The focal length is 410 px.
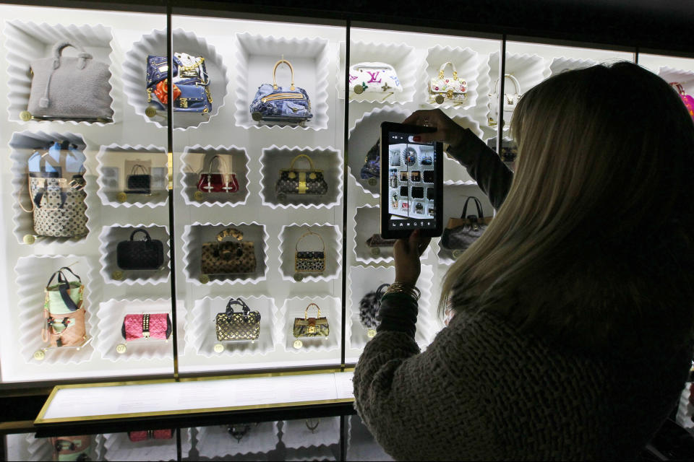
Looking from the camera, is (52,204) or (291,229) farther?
(291,229)

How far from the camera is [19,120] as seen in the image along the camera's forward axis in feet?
7.20

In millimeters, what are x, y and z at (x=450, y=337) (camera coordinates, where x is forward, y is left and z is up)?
(769, -195, -202)

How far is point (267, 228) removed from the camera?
2.65 meters

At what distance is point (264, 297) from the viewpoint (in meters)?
2.74

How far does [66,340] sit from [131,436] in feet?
2.29

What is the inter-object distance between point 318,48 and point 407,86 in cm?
61

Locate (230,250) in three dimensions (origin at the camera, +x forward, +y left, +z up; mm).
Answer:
(2496, 718, -118)

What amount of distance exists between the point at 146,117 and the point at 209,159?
16.3 inches

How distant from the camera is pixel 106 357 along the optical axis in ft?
7.85

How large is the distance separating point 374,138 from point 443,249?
896 millimetres

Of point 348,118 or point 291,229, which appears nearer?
point 348,118

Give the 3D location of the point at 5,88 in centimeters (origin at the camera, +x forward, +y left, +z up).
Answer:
(220, 185, 77)

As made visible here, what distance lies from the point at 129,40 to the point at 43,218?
115cm

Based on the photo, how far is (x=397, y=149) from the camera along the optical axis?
1434 millimetres

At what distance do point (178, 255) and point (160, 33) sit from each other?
1.29 m

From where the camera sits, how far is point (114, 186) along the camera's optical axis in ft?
7.68

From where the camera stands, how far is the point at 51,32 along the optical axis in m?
2.29

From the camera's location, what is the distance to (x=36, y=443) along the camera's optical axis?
2.08 m

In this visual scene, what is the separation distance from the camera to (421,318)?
2.75 meters

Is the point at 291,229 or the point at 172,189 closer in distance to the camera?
the point at 172,189
